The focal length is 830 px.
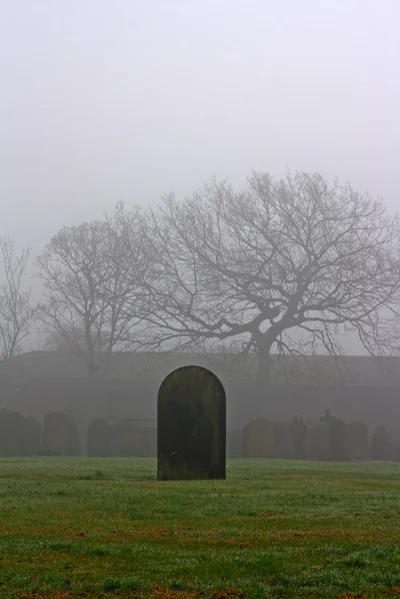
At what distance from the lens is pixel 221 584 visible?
5012 millimetres

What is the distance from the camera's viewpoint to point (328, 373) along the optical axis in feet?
164

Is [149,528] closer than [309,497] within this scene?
Yes

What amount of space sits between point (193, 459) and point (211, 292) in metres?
27.5

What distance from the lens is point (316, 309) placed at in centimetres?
4012

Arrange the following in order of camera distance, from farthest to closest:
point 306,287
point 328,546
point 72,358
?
1. point 72,358
2. point 306,287
3. point 328,546

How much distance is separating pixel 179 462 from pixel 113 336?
34290 mm

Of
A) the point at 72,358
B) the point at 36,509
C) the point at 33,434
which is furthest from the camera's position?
the point at 72,358

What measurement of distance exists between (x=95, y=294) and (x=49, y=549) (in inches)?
1749

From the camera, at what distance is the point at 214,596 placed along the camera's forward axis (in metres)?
4.77

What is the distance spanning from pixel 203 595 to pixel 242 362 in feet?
128

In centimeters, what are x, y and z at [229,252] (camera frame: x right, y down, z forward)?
(150, -241, 4194)

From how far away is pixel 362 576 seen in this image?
17.1ft

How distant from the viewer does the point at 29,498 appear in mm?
10047

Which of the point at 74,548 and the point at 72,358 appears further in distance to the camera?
the point at 72,358

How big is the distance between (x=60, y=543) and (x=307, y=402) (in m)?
36.8

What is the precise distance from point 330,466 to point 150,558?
1737 centimetres

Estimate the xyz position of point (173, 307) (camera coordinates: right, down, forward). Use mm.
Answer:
(-1320, 423, 41219)

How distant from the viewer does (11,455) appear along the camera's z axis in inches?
1275

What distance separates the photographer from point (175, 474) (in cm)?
1375

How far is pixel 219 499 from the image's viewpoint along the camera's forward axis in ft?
32.0

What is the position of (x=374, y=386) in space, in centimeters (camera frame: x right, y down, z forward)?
(930, 466, 4409)

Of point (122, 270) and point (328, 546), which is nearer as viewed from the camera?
point (328, 546)
